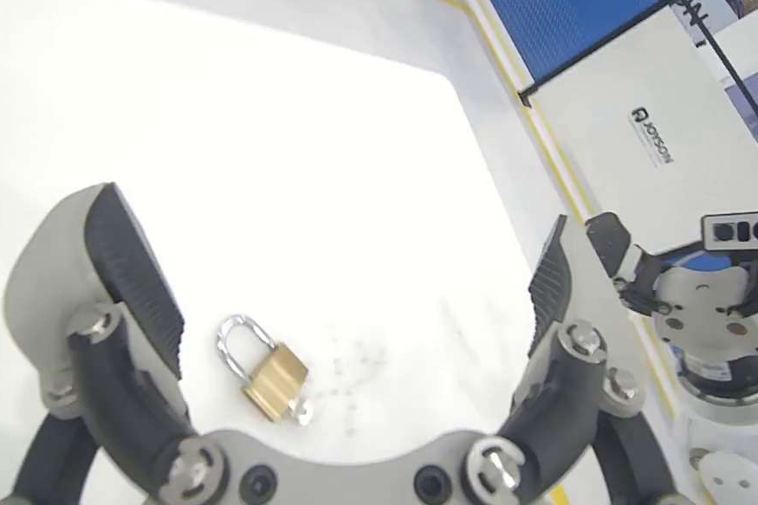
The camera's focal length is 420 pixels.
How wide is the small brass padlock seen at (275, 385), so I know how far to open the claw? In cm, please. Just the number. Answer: 4.3
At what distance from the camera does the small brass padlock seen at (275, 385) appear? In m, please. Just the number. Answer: 0.298
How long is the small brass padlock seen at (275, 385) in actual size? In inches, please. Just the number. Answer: 3.9
